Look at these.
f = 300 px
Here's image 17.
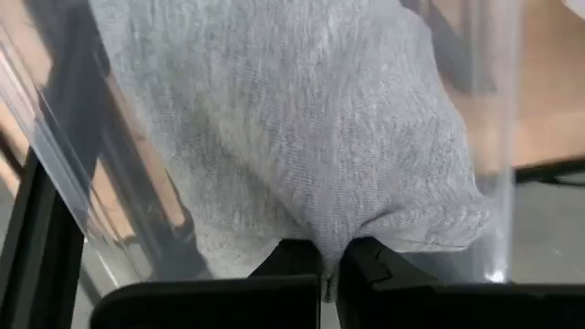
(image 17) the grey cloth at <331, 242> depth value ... 3.3in
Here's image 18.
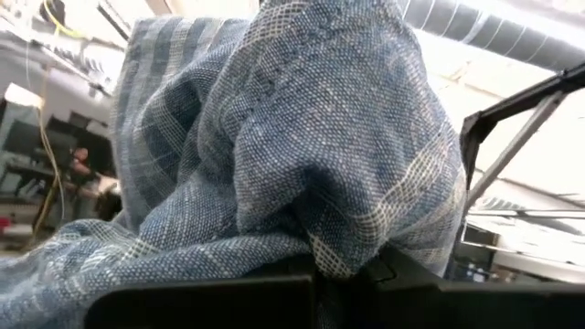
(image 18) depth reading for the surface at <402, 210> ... 2.8in
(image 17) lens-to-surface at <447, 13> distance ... 9.0in
